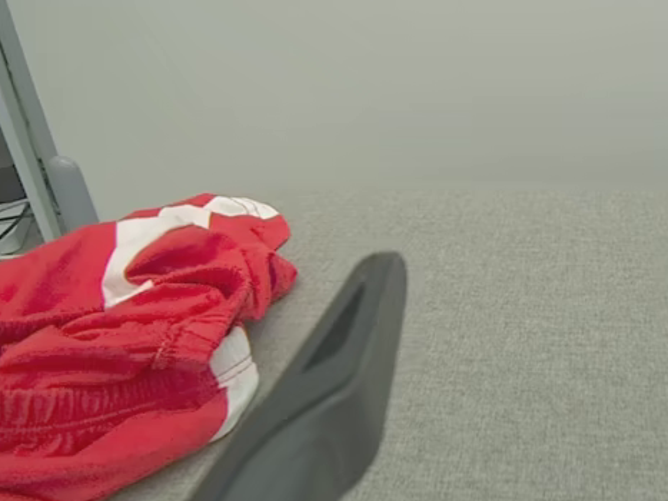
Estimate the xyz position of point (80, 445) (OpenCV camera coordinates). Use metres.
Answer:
(-0.086, 0.069, 0.288)

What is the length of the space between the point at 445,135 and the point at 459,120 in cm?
2.6

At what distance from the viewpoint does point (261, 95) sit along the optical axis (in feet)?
2.827

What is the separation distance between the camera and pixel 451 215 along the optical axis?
0.434m

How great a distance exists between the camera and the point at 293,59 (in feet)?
2.694

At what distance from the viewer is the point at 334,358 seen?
0.285 feet

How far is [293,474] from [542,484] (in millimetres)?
186

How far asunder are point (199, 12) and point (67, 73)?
0.674ft

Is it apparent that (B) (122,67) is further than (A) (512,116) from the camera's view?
Yes

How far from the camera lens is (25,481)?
0.889 feet

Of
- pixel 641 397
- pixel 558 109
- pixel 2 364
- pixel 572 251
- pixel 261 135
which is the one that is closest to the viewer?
pixel 641 397

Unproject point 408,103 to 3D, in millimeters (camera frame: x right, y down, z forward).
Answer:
(81, -164, 793)

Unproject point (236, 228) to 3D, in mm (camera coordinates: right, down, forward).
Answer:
(-52, -13, 434)

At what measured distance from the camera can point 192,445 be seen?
28.4 cm

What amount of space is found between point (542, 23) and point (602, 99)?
0.334 ft

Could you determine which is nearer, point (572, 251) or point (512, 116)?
point (572, 251)

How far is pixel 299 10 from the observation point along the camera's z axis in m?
0.789

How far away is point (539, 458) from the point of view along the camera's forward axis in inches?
9.61

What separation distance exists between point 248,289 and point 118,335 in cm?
5.5

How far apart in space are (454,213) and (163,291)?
0.179 m

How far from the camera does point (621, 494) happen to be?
8.74 inches

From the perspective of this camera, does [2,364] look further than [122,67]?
No

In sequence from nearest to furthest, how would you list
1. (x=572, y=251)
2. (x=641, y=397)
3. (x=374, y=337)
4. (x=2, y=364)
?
(x=374, y=337)
(x=641, y=397)
(x=2, y=364)
(x=572, y=251)
